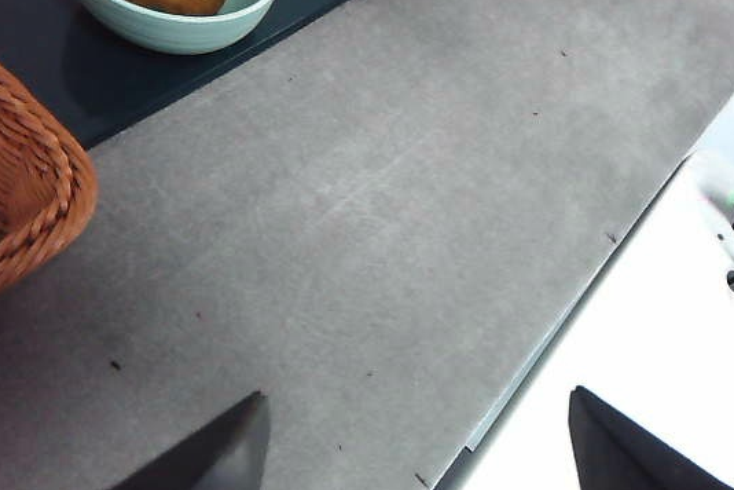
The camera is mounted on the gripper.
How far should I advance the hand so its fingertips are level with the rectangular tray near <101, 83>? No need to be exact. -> Roughly 25 centimeters.
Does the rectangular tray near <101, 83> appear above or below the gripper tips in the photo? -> Above.
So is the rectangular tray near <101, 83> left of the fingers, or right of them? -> Left.
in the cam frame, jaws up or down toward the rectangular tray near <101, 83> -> Up.
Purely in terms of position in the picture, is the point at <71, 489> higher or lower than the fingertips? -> Lower.
